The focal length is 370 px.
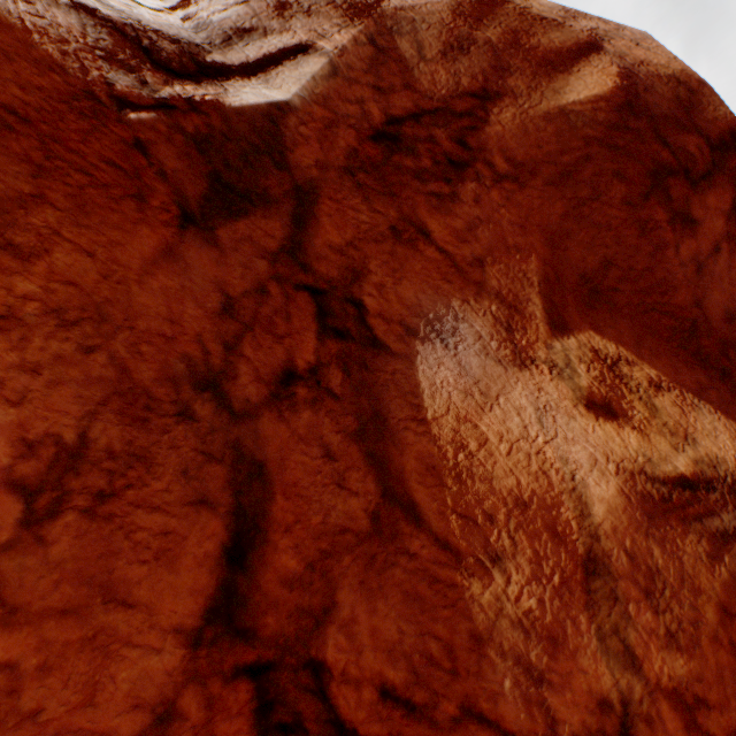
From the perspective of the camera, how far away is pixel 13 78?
7.17 ft

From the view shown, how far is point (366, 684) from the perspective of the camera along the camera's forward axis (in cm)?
223

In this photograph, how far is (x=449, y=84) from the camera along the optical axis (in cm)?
404

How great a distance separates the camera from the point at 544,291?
11.7 feet

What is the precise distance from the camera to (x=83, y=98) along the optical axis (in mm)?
2395

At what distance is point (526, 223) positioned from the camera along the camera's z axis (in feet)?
12.4

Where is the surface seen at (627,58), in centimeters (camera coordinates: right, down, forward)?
(313, -374, 444)

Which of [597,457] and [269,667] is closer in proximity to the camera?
[269,667]

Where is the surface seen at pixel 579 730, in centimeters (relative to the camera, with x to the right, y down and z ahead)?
(127, 219, 222)

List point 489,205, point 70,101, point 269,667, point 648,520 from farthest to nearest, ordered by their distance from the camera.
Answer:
point 489,205, point 648,520, point 70,101, point 269,667

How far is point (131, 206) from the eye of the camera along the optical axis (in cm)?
236

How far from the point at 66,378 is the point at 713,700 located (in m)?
4.46

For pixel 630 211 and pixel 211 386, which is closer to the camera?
pixel 211 386

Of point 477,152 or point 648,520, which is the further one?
point 477,152

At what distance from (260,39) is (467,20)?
2.40 metres

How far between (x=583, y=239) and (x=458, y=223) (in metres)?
1.41

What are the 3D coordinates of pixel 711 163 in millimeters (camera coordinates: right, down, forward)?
(3943, -2344, 4227)

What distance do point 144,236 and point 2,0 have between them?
170 centimetres

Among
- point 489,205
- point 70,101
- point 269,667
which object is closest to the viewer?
point 269,667

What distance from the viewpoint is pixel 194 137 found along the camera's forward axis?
280 cm

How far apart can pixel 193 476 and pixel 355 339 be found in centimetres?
148

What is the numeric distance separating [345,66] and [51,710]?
5193 mm

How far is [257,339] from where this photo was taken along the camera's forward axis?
99.5 inches
